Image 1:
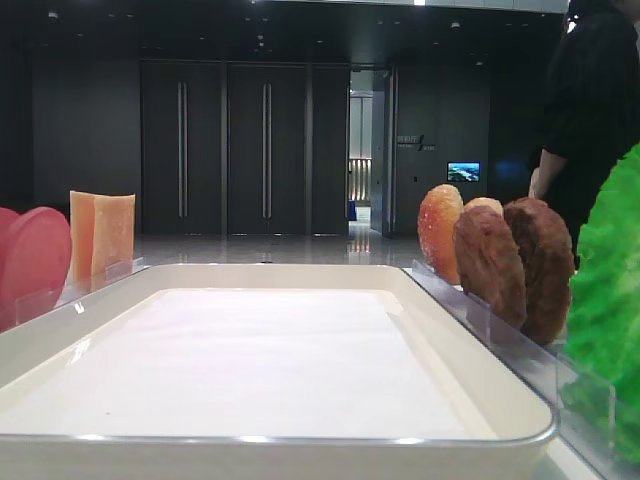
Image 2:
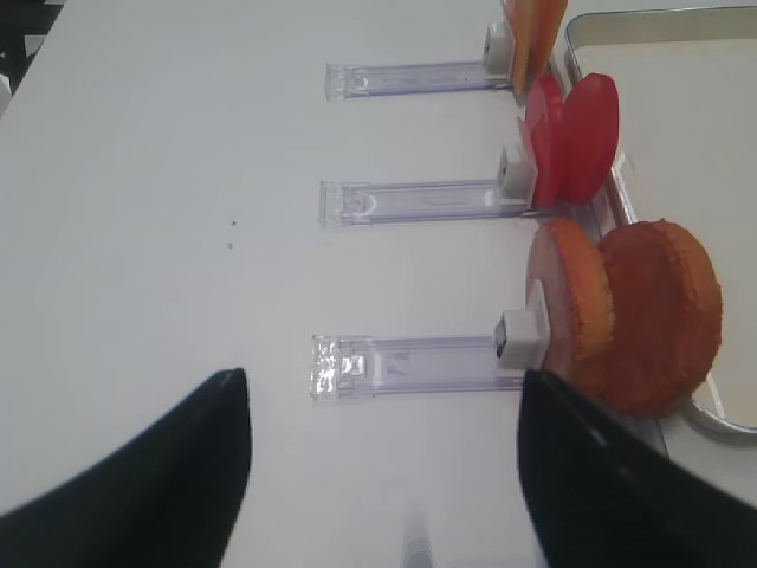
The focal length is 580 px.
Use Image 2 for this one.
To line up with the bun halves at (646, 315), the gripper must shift right.
